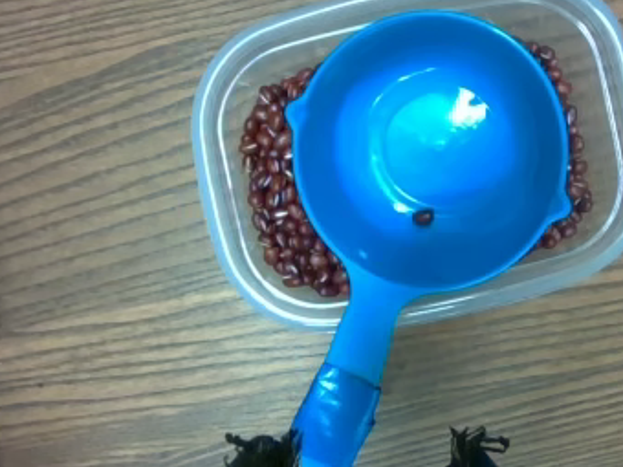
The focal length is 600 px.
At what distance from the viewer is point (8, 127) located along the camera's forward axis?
303 mm

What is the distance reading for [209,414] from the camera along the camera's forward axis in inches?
11.53

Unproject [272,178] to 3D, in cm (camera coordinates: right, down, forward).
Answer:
(-1.4, -2.1, 23.6)

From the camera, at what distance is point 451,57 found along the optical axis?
0.20 metres

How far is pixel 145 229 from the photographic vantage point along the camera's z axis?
296mm

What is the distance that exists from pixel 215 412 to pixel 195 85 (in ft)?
0.52

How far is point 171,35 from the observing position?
29.4 cm

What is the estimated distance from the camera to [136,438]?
29.7cm

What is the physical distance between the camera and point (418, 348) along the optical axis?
28.1cm

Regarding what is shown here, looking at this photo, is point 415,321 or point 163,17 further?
point 163,17

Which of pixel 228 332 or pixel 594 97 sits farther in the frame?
pixel 228 332

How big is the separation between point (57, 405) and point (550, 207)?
0.821 ft

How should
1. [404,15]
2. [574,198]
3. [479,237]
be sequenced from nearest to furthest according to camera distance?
[404,15] < [479,237] < [574,198]

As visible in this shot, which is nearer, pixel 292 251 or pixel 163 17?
pixel 292 251

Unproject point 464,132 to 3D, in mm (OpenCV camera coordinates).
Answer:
(55, -36, 210)

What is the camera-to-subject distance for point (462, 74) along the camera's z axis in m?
0.20

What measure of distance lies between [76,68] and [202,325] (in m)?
0.14

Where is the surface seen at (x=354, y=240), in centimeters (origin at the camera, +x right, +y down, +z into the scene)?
(1.6, 0.3, 20.7)

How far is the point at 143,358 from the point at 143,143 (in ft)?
0.34

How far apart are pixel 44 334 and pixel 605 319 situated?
0.891 feet

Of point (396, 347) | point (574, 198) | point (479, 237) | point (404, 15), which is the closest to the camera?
point (404, 15)

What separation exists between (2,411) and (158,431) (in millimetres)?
77

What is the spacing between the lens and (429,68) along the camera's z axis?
0.20 metres
